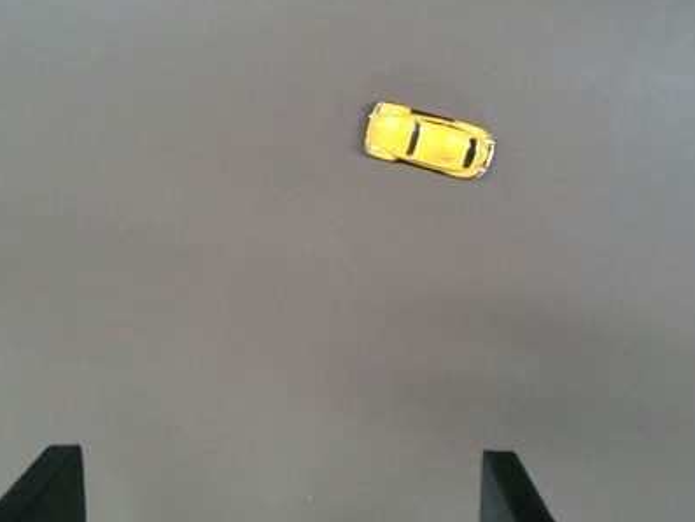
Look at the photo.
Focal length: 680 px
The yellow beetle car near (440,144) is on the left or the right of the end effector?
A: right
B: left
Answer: A
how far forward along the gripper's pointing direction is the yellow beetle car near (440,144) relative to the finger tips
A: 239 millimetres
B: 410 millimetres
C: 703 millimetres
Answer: B
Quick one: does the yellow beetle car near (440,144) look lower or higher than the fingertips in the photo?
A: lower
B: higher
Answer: B
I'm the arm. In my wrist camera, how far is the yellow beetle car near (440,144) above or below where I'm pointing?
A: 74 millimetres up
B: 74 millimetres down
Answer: A
